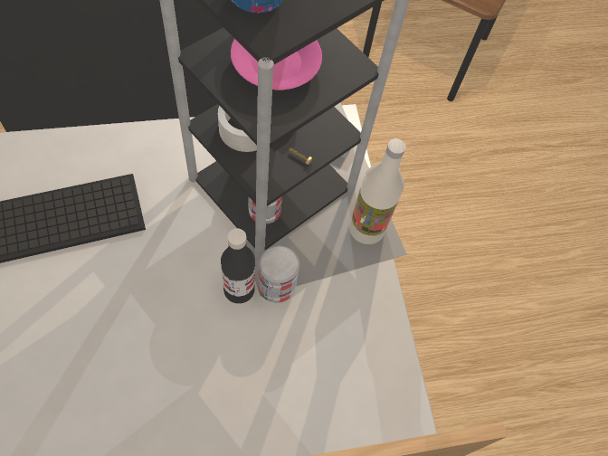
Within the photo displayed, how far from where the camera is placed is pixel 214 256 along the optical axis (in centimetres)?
126.4

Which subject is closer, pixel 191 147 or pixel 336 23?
pixel 336 23

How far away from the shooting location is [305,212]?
1.310 meters

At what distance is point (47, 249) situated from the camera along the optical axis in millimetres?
1231

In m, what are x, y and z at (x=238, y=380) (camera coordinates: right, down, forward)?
(-0.119, 0.277, 1.156)

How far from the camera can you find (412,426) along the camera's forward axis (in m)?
1.141

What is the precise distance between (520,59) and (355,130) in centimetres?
171.5

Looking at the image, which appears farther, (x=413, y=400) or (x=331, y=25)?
(x=413, y=400)

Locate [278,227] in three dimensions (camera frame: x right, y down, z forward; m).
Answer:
(-0.052, -0.001, 1.290)

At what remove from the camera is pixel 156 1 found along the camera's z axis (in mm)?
1513

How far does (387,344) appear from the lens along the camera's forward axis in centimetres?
120.8

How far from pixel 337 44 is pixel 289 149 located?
0.208 m

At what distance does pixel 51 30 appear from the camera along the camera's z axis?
154.3cm

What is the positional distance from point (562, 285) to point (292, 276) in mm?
1364

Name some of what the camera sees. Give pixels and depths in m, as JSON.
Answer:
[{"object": "bottle", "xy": [238, 268], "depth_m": 1.087}, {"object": "keyboard", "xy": [59, 219], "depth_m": 1.257}, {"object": "can", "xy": [278, 273], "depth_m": 1.137}]

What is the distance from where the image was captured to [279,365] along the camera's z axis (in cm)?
117.3

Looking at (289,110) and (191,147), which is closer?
(289,110)

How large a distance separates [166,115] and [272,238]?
796mm
